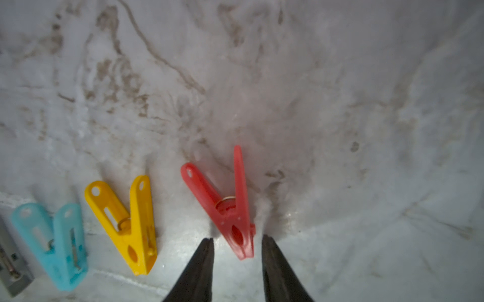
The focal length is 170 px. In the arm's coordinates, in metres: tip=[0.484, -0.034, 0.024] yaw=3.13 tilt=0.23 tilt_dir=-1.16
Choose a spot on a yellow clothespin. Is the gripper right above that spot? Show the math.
Yellow clothespin: at (133, 237)
Spot straight below the gripper: (239, 246)
Gap right in the picture ≈ -0.056 m
Gap up in the picture ≈ 0.008 m
Picture right, in the arm's axes = (cos(yaw), sin(yaw)) = (cos(3.13), sin(3.13)) = (-1.000, 0.012)
Picture up, in the arm's axes = (-sin(yaw), cos(yaw)) = (-0.012, -1.000)
Move = gap right × picture right + gap up × picture up = -0.056 × (-1.000, 0.012) + 0.008 × (-0.012, -1.000) = (0.056, -0.009) m
New position = tip + move = (0.484, -0.034) + (0.056, -0.009) = (0.540, -0.043) m
Length of the move = √(0.056² + (-0.009)²) = 0.057 m
Lined up (within 0.02 m)? 0.057 ≥ 0.02, so no
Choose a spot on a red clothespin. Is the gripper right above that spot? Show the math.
Red clothespin: at (236, 231)
Spot straight below the gripper: (239, 246)
Gap right in the picture ≈ -0.002 m
Gap up in the picture ≈ 0.014 m
Picture right, in the arm's axes = (cos(yaw), sin(yaw)) = (cos(3.13), sin(3.13)) = (-1.000, 0.012)
Picture up, in the arm's axes = (-sin(yaw), cos(yaw)) = (-0.012, -1.000)
Move = gap right × picture right + gap up × picture up = -0.002 × (-1.000, 0.012) + 0.014 × (-0.012, -1.000) = (0.002, -0.014) m
New position = tip + move = (0.484, -0.034) + (0.002, -0.014) = (0.486, -0.048) m
Length of the move = √(0.002² + (-0.014)²) = 0.014 m
Lined up (within 0.02 m)? 0.014 < 0.02, so yes
